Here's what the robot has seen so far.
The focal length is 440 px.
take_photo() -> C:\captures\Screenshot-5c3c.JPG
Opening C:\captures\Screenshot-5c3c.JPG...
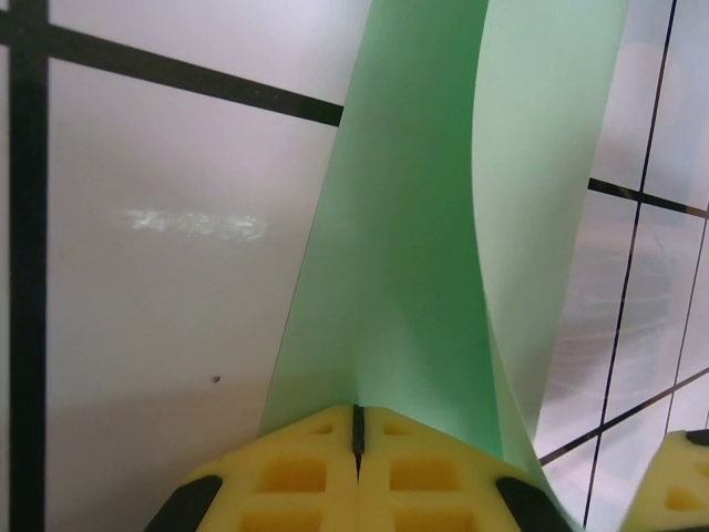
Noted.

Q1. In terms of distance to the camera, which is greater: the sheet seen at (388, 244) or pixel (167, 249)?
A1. sheet seen at (388, 244)

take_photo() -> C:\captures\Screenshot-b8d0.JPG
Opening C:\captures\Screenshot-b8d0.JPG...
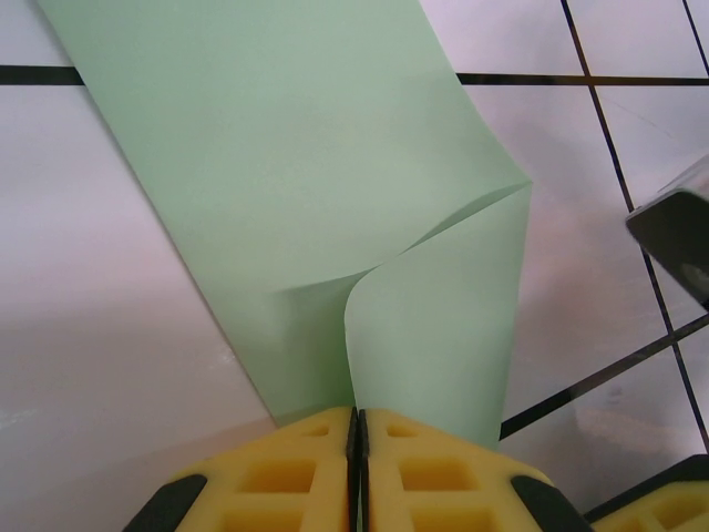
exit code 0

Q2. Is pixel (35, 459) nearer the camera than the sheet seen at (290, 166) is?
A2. Yep.

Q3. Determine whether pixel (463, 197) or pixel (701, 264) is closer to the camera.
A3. pixel (701, 264)

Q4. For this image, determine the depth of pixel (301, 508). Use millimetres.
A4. 57

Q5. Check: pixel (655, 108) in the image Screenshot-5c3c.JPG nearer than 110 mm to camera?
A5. Nope.

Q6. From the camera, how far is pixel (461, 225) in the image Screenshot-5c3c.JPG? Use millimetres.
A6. 105

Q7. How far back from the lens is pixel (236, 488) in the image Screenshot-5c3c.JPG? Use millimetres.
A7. 61

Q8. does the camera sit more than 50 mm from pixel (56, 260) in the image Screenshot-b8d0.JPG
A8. Yep.

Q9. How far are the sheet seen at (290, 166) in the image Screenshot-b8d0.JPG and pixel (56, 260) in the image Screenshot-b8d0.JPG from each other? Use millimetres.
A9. 51

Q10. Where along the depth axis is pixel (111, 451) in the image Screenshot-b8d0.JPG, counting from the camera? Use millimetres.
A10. 77

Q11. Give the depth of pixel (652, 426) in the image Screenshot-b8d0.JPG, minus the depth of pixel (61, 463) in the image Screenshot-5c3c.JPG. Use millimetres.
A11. 81

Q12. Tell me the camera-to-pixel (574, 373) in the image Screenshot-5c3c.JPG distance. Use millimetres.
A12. 163

